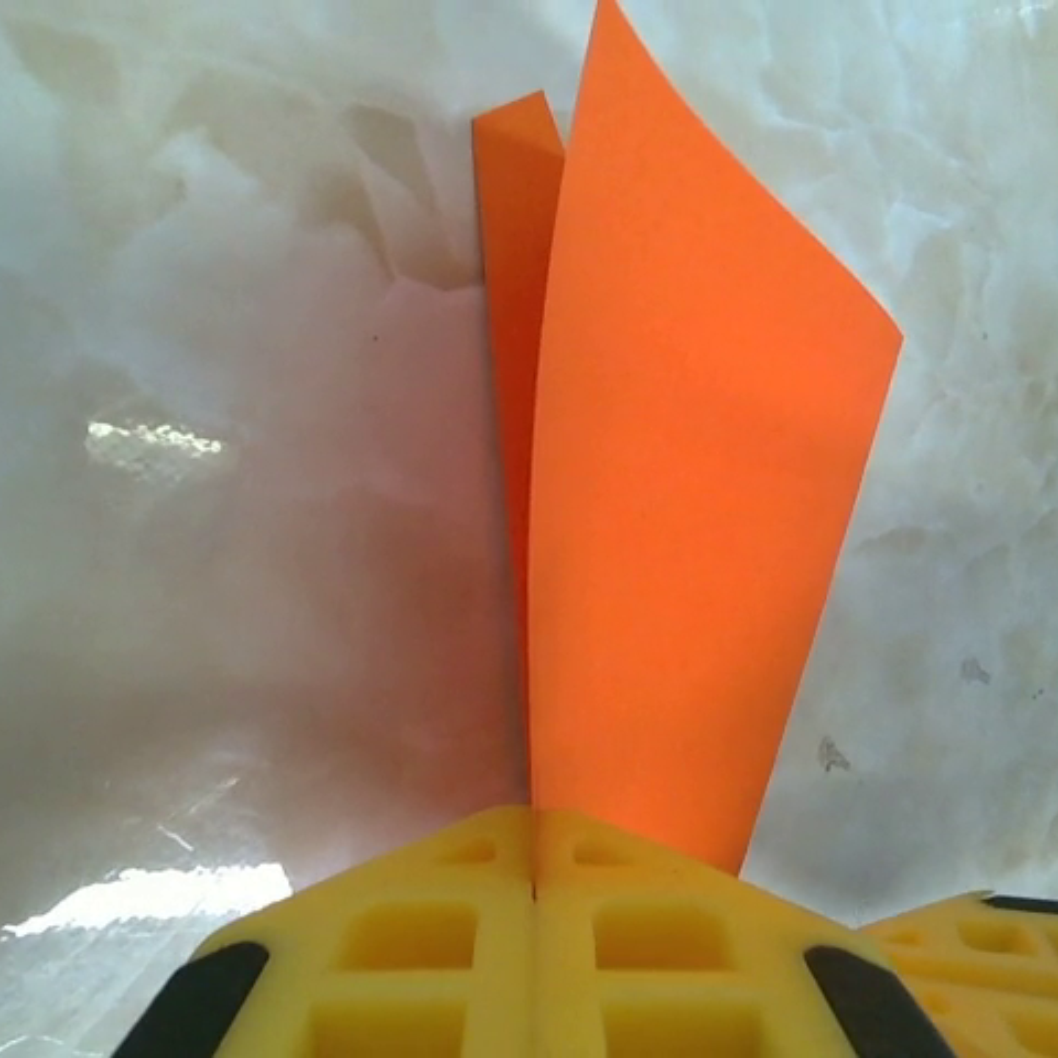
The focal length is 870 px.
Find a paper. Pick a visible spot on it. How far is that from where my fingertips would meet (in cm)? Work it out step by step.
Where the fingertips would meet: pixel (537, 853), depth ≈ 9.4 cm
Paper: pixel (717, 362), depth ≈ 14.7 cm
Forward = object depth − fingertip depth = 14.7 − 9.4 = 5.3 cm
Right of the fingertips ≈ 3.1 cm
Down from the fingertips ≈ -6.4 cm
Straight-line distance = √(forward² + right² + down²) = √(5.3² + 3.1² + (-6.4)²) = 8.9 cm
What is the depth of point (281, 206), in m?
0.104
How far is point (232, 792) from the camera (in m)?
0.111
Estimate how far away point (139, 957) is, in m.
0.107
